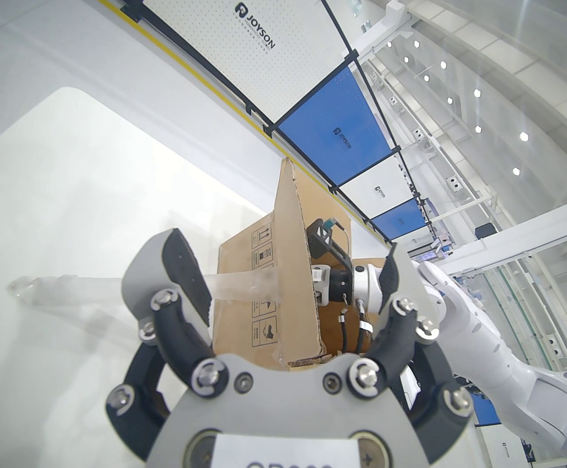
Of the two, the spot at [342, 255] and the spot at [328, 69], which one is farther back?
The spot at [328, 69]

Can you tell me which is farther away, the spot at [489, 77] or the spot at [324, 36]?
The spot at [489, 77]

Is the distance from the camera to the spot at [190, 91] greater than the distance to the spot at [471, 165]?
No

